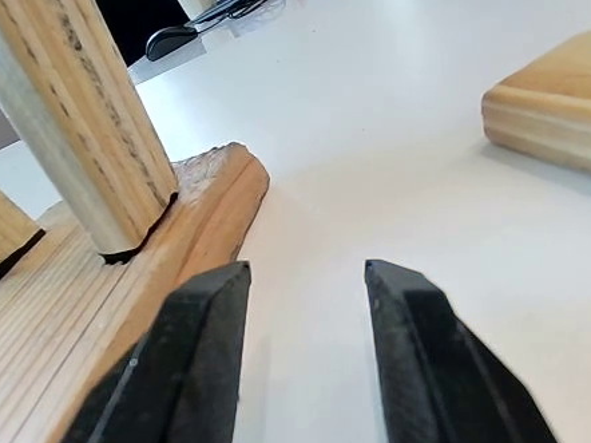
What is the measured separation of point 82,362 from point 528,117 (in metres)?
0.167

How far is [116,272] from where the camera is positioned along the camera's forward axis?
0.162 m

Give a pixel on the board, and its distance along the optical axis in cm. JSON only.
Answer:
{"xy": [64, 347], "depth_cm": 13.5}

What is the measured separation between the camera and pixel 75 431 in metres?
0.061

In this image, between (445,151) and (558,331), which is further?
(445,151)

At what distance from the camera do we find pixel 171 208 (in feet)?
0.620

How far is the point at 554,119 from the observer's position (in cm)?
13.2

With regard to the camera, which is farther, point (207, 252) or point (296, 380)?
point (207, 252)

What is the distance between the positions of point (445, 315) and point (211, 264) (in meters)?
0.117

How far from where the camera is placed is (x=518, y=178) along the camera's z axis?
0.145 metres

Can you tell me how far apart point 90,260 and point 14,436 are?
0.271 ft

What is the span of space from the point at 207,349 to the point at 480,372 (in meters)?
0.045

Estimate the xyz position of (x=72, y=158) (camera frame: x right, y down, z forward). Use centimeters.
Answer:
(-7.9, -2.2, 15.2)

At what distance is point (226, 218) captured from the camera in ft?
0.608

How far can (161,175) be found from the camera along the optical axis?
18.9cm

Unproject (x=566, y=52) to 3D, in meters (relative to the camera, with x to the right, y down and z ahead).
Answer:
(0.103, -0.064, 0.154)

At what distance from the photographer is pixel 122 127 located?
17.5 centimetres

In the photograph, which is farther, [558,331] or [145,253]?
[145,253]
